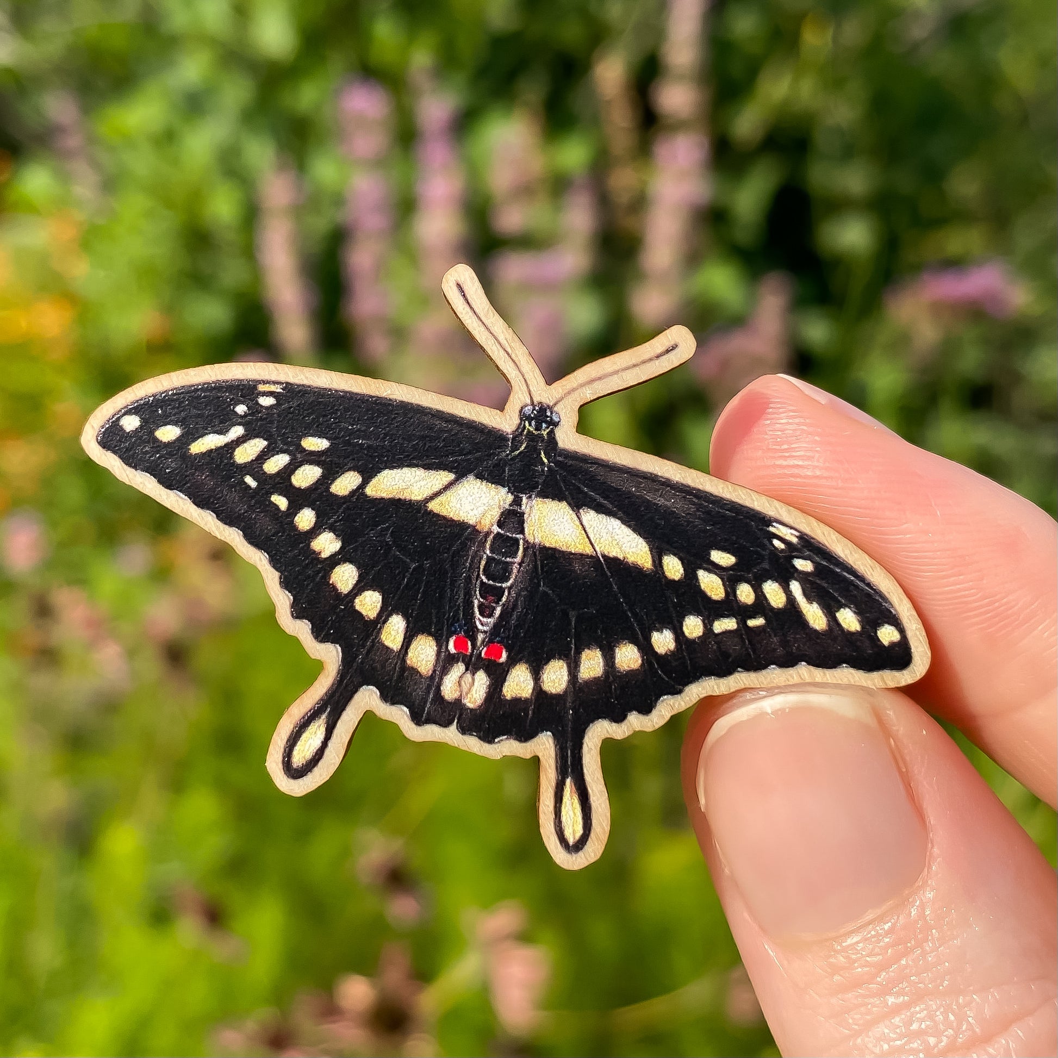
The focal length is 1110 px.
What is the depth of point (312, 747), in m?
0.068
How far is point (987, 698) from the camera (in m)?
0.085
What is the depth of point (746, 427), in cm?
8.4
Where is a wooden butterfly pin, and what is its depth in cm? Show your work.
Position in the image: (501, 563)
Endpoints: (81, 442), (913, 677)
Span in pixels = sqrt((913 - 81)**2 + (677 - 442)**2) = 865 px
Physical span ~ 5.3 cm
Depth = focal length * physical span / span in pixels = 1110 * 5.3 / 865 = 6.8 cm
